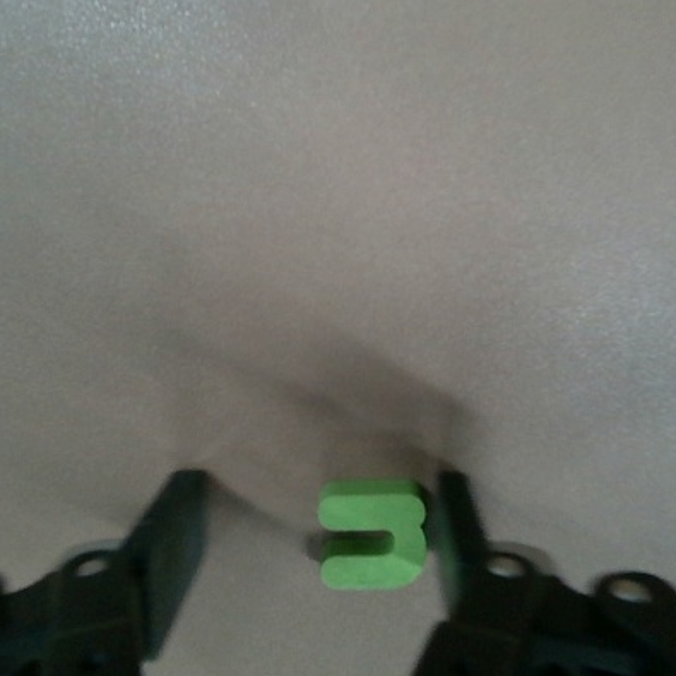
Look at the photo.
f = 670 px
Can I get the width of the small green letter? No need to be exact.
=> ~2 centimetres
